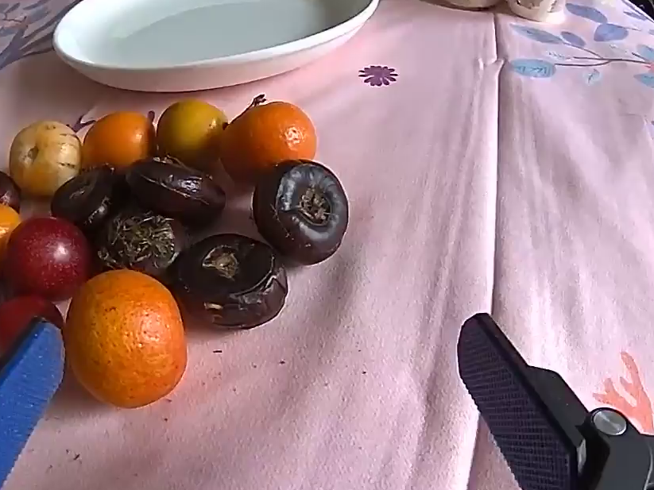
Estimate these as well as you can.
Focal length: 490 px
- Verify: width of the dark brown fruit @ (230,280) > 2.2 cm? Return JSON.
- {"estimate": true}
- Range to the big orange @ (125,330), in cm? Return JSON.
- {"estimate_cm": 13.9}
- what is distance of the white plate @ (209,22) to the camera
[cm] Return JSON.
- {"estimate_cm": 39.9}
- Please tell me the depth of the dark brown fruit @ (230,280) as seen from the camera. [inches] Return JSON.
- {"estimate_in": 7.0}
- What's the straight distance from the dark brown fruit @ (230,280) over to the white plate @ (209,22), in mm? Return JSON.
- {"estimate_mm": 283}
